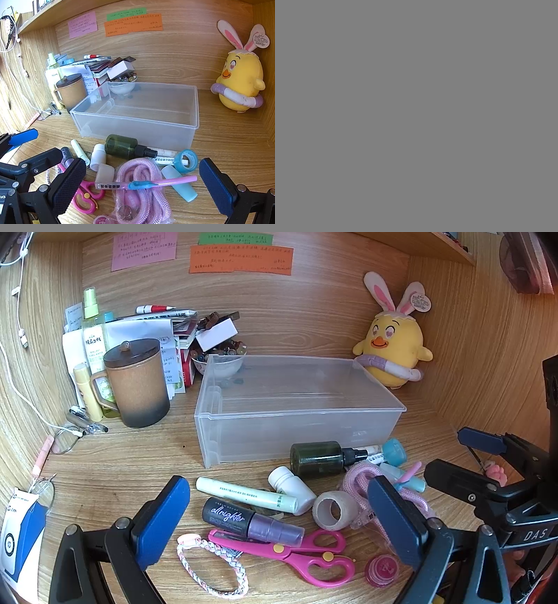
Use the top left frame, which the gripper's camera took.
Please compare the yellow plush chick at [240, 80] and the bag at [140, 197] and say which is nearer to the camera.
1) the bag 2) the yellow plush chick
1)

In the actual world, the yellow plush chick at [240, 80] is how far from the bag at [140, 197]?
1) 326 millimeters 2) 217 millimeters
1)

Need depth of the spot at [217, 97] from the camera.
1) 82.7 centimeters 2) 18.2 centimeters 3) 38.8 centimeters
3)

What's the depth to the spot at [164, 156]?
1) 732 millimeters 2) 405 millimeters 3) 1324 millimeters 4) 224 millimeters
4)

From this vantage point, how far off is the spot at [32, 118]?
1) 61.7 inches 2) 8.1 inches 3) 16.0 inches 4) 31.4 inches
3)

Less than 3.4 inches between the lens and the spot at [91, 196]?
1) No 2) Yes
1)

